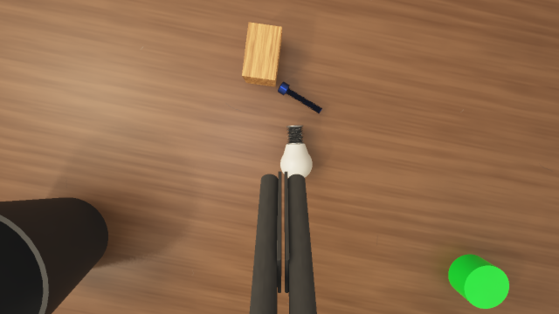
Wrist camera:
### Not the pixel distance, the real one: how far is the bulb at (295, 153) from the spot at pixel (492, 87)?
About 17 centimeters apart.

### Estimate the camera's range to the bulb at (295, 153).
I'd say 21 centimeters.

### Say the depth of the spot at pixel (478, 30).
That's 22 centimeters.

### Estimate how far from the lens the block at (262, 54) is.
Maybe 20 centimeters.

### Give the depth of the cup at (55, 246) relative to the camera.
It's 17 centimeters away.

